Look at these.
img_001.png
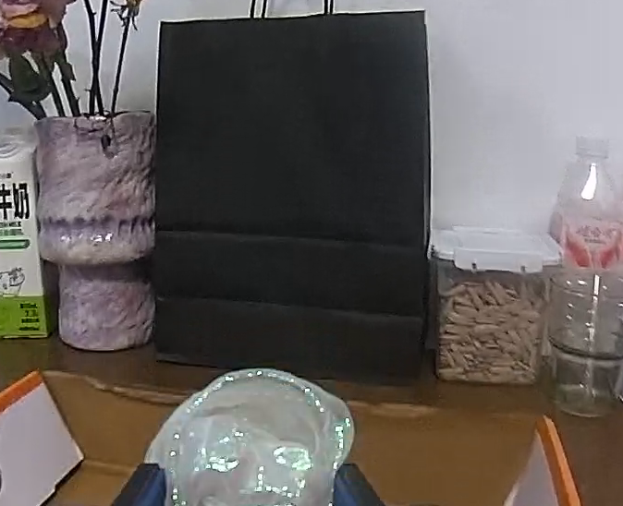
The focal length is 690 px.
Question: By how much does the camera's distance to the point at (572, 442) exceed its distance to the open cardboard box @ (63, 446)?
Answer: Compared with the open cardboard box @ (63, 446), the point at (572, 442) is farther from the lens by 2.7 in.

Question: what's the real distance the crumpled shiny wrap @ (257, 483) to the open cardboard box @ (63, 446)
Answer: Measured point to point, the crumpled shiny wrap @ (257, 483) and the open cardboard box @ (63, 446) are 13.6 in apart.

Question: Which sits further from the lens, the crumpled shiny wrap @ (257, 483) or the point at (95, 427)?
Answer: Comparing the crumpled shiny wrap @ (257, 483) and the point at (95, 427), the more distant object is the point at (95, 427).

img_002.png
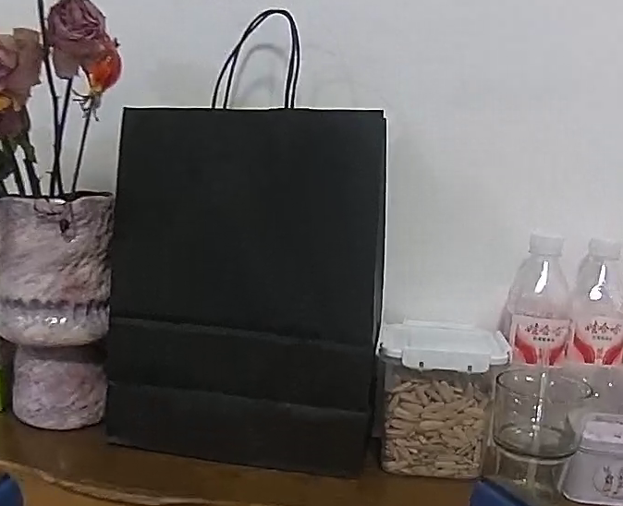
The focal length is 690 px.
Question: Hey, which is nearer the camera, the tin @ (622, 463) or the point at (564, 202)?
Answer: In the depth comparison of the tin @ (622, 463) and the point at (564, 202), the closer one is the tin @ (622, 463).

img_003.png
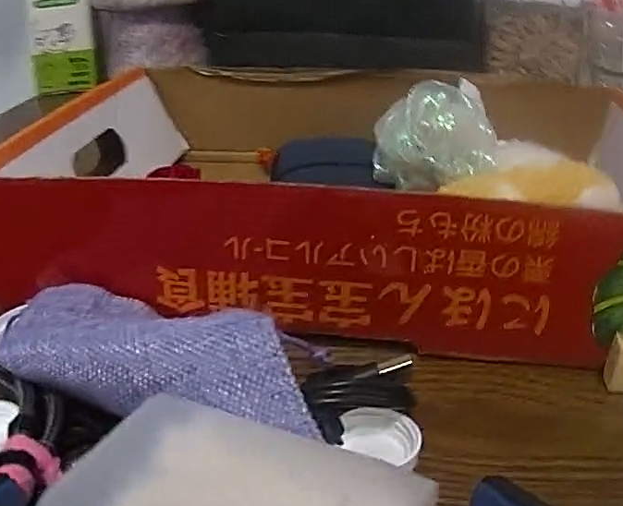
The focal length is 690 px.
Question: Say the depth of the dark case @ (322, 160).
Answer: From the lens, the dark case @ (322, 160) is about 15.5 in away.

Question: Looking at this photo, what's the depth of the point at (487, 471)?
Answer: From where the picture was taken, the point at (487, 471) is about 8.6 in away.

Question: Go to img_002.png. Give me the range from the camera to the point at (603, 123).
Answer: The picture puts the point at (603, 123) at a depth of 25.6 in.

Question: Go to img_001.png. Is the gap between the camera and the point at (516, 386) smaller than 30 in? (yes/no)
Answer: yes

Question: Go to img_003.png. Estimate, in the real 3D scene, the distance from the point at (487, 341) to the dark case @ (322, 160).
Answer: Going straight from the point at (487, 341) to the dark case @ (322, 160) covers 6.6 in.

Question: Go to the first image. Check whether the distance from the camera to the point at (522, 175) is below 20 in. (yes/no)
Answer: no

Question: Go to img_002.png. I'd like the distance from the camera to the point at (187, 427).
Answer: The estimated depth of the point at (187, 427) from the camera is 24.9 in.

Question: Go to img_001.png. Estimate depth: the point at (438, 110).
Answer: The point at (438, 110) has a depth from the camera of 26.6 in.

